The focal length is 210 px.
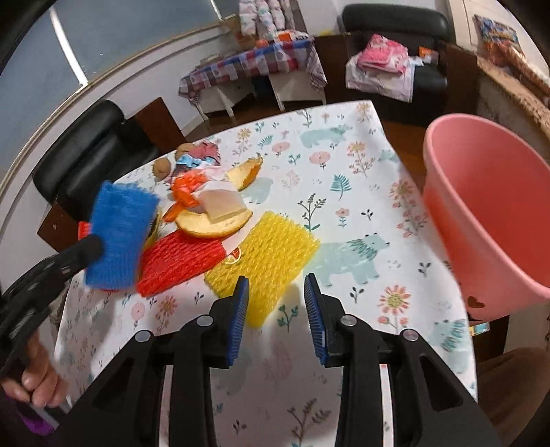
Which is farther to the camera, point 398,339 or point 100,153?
point 100,153

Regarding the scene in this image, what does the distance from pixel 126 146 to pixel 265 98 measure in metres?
1.303

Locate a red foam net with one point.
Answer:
[179,265]

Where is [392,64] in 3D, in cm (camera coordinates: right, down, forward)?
(56.8, -78.9, 68.2)

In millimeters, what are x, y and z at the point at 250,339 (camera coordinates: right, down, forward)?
(-17, 77, 131)

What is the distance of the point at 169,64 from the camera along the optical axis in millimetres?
1289

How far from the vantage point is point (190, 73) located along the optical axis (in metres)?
1.459

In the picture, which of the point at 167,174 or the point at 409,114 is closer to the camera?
the point at 167,174

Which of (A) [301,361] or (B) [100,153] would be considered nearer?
(A) [301,361]

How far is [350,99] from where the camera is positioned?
104.3 centimetres

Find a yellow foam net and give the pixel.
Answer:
[268, 261]

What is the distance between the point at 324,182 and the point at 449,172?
173 mm

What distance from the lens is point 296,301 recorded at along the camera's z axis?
0.457ft

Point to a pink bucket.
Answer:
(481, 203)

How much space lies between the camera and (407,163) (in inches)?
31.92

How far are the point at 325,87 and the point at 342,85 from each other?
0.116m

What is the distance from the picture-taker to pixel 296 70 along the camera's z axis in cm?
108.0

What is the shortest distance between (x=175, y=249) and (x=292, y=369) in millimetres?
144

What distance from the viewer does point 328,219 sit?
0.172 m

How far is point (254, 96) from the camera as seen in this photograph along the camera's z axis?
1.824 m
